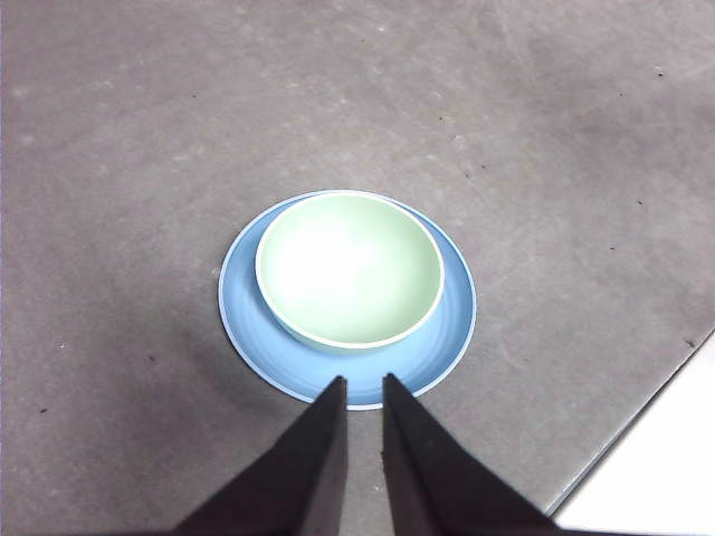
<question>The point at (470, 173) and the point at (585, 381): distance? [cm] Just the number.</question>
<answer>23.2</answer>
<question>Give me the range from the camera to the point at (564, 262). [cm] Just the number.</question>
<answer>47.1</answer>
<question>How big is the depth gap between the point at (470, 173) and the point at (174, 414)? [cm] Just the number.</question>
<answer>17.3</answer>
